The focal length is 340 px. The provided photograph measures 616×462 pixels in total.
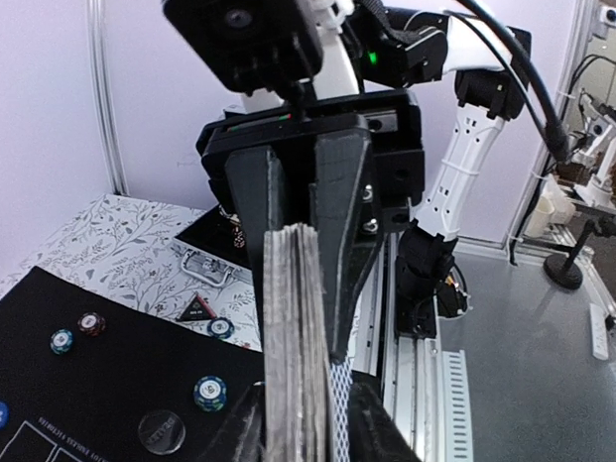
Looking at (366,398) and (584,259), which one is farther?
(584,259)

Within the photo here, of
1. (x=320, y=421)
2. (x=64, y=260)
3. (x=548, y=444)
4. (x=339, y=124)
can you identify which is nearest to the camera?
(x=320, y=421)

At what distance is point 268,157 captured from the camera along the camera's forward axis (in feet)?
0.404

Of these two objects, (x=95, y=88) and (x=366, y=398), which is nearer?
(x=366, y=398)

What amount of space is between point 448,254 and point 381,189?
378 millimetres

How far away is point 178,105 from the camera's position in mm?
696

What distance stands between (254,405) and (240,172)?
0.270 ft

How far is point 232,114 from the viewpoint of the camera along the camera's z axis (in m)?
0.640

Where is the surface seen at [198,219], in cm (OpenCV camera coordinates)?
(-22.5, -2.3, 67.5)

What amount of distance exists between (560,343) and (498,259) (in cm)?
24.8

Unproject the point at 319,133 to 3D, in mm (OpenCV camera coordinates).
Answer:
(4, -36, 122)

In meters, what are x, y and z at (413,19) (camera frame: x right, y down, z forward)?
(0.073, -0.147, 0.196)

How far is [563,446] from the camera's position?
0.319 m

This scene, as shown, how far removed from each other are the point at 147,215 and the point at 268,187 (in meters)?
0.709

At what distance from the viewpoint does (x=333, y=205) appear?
11.1 centimetres

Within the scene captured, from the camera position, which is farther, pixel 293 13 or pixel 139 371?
pixel 139 371

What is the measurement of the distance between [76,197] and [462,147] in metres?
0.840

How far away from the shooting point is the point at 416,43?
0.190 m

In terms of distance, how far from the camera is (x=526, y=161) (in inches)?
23.40

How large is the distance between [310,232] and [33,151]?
2.471ft

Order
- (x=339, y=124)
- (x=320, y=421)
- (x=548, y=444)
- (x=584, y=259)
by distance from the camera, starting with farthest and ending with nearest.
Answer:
(x=584, y=259)
(x=548, y=444)
(x=339, y=124)
(x=320, y=421)

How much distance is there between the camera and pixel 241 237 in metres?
0.655

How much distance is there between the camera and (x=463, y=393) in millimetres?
413
